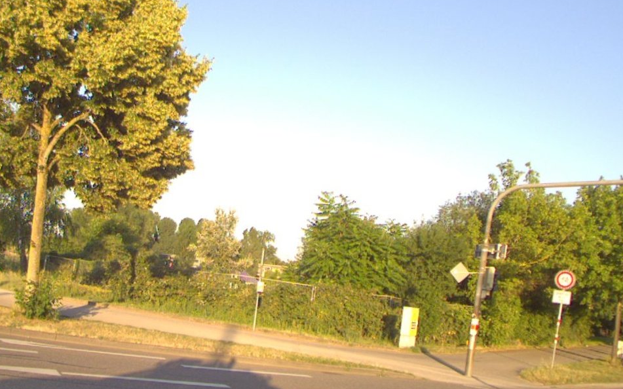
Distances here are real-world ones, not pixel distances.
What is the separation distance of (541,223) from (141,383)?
960 inches

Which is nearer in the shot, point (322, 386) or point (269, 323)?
point (322, 386)

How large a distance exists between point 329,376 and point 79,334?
18.9ft

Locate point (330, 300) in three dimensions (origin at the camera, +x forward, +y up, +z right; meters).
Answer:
(26.99, -4.24, 0.75)

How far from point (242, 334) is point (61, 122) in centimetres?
857

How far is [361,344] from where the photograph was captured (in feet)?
74.3

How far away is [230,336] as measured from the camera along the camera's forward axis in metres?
19.3

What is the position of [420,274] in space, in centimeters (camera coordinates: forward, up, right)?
(3011, -351, 479)

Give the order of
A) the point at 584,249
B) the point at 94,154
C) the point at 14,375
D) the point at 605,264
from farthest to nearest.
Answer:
1. the point at 605,264
2. the point at 584,249
3. the point at 94,154
4. the point at 14,375

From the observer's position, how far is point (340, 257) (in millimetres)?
28583

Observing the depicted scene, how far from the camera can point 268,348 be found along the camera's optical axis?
18.1 metres

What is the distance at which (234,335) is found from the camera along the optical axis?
1990 centimetres

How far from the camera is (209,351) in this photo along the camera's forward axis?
14675 millimetres

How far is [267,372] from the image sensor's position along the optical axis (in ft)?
43.9

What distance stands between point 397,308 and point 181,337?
13.0 metres

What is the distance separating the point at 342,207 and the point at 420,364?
10.5 meters

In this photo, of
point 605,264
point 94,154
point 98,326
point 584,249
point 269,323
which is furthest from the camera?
point 605,264

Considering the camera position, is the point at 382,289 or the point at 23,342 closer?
the point at 23,342

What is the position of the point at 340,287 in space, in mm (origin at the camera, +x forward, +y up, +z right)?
(27028, -3697, 1159)

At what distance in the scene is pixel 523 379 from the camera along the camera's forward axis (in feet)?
68.6

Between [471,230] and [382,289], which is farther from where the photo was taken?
[471,230]

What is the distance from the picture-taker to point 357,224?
30.5 m

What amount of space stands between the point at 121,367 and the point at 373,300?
1864 cm
